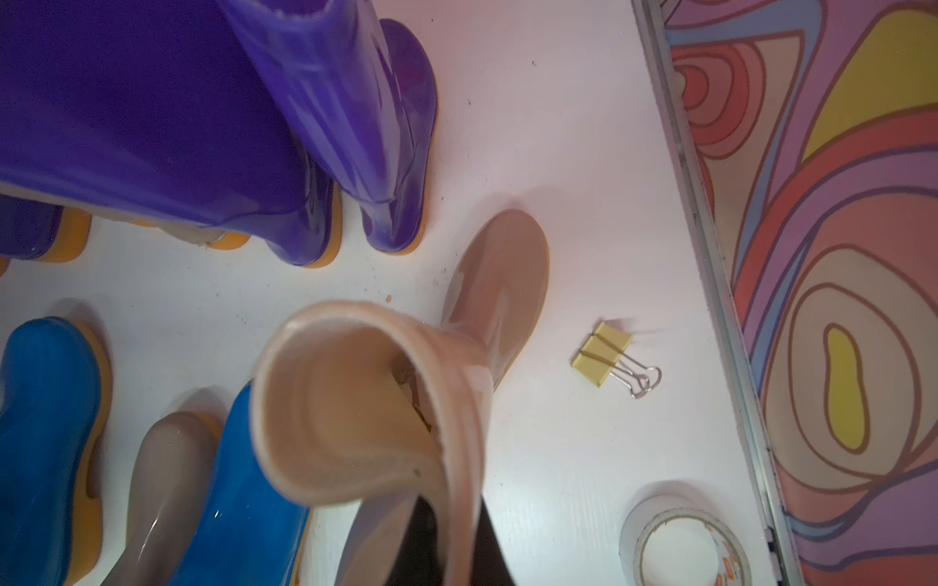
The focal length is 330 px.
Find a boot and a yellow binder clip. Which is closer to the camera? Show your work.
Boot: at (347, 72), depth ≈ 10.1 cm
Yellow binder clip: at (601, 359), depth ≈ 30.9 cm
Compare the depths: 10.1 < 30.9
Closer to the camera: boot
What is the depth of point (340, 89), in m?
0.106
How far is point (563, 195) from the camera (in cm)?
35.2
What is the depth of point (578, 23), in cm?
38.0
